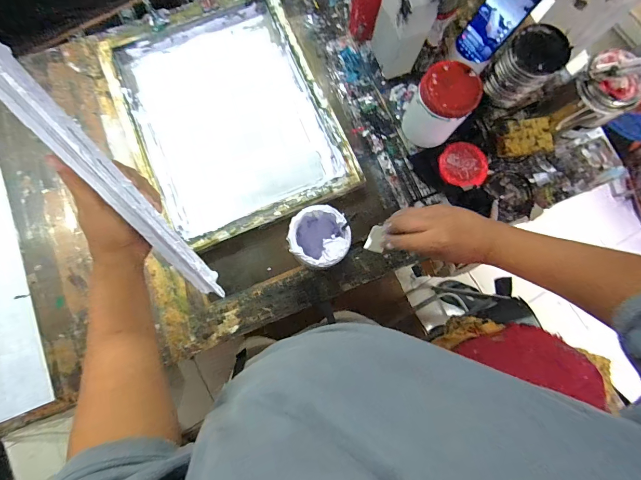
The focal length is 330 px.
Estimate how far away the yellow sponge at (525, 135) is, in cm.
66.4
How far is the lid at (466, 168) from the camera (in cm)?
68.4
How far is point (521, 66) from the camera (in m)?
0.583
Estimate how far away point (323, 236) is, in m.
0.531
